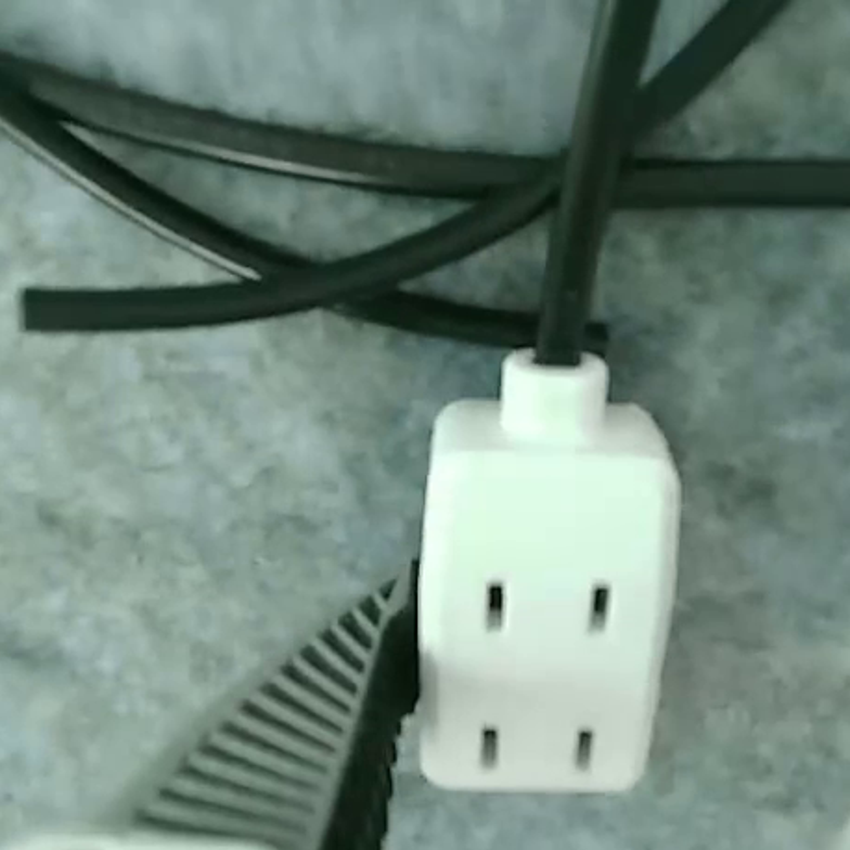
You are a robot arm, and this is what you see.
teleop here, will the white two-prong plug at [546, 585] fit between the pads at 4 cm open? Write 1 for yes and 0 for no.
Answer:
1
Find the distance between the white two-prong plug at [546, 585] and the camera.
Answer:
9.4 cm
